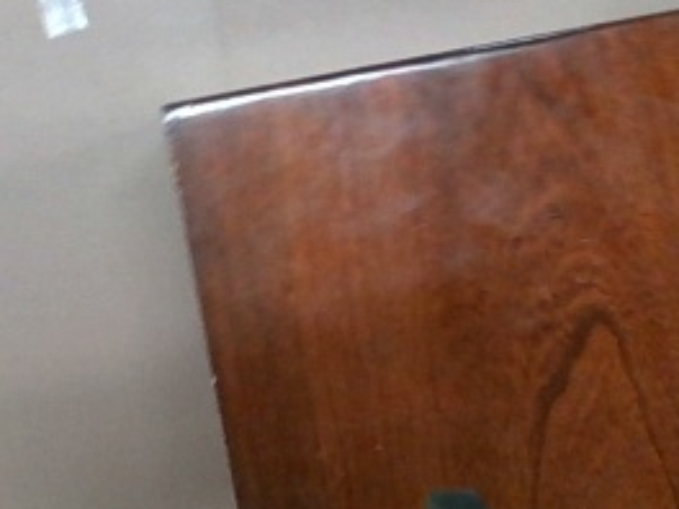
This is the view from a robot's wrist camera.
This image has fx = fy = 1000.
Determine whether the point at column 60, row 492 is positioned at a distance of less than 30 centimeters from the camera.
Answer:
nope
Pick the farther one: the point at column 16, row 291 or the point at column 446, row 181.
Answer:
The farther one is the point at column 16, row 291.
Taking the point at column 253, row 446 as the closer one, how much farther is the point at column 29, row 176?
Answer:
Estimated 17.5 centimeters.
Which is the far one, the point at column 525, row 204 or the point at column 19, row 250?
Answer:
The point at column 19, row 250 sits farther back.
Estimate the real-world distance between the point at column 253, row 446 and the point at column 29, row 176.
Answer:
Straight line: 26.3 centimeters.
